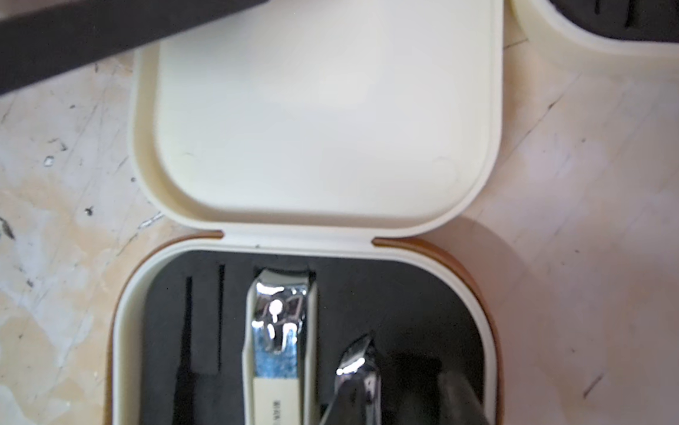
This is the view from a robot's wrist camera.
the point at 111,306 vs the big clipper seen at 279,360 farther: the point at 111,306
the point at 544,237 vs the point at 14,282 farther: the point at 14,282
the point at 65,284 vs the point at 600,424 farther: the point at 65,284
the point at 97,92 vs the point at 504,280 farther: the point at 97,92
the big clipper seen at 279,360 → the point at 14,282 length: 107 mm
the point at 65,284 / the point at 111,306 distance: 19 mm
